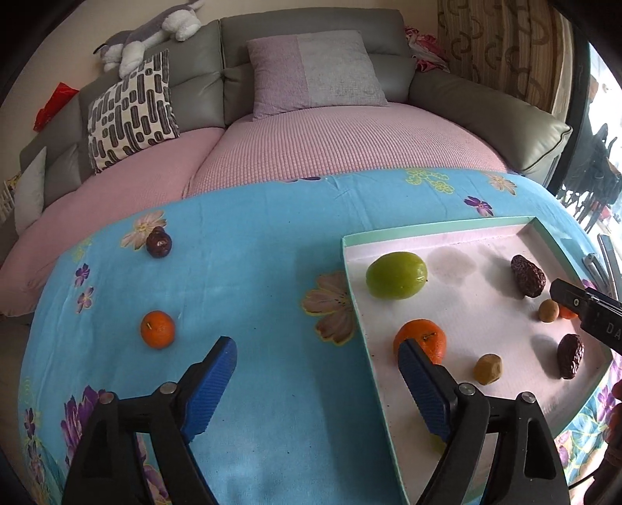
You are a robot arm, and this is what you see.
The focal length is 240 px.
quick q: pixel (290, 156) farther from cam than pixel (143, 377)? Return a boolean. Answer: true
How far does pixel (308, 204) lie from the point of view of this shot? Report lengths in inches. Roughly is fine. Answer: roughly 11 inches
Of pixel (299, 319) and pixel (202, 264), which lies nearer to the camera? Answer: pixel (299, 319)
Depth of pixel (488, 127) from the viewer? Report lengths in inches. Roughly is fine. Answer: roughly 17 inches
